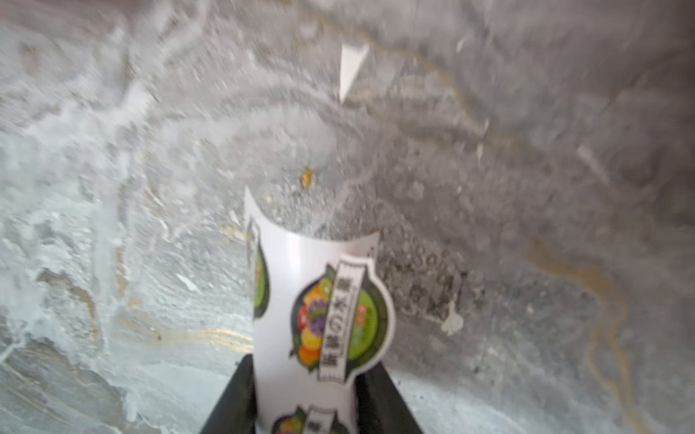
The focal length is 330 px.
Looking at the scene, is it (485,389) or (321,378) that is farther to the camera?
(485,389)

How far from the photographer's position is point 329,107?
122 mm

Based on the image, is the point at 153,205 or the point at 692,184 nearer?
the point at 692,184

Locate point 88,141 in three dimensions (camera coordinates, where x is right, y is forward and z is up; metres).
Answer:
(-0.128, 0.146, 0.035)

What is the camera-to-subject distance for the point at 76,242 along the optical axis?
0.155 m

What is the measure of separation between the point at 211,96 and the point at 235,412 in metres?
0.110

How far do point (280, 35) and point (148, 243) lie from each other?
0.107 metres

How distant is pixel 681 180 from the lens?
10.7cm

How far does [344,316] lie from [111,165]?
0.460 ft

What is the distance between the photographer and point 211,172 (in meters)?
0.135

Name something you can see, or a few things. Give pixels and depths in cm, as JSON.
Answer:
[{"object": "sticker sheet", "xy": [317, 303], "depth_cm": 7.3}, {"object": "marble table", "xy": [16, 152], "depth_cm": 15.5}]

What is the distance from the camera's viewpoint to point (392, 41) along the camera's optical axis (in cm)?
11.5

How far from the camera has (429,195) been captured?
120mm

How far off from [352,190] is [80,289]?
15.0cm

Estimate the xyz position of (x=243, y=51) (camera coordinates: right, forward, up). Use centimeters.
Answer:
(-4.3, 12.5, 6.4)

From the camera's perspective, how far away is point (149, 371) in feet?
0.511

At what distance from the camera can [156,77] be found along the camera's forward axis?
0.134 m

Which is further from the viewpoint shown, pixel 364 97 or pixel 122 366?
pixel 122 366
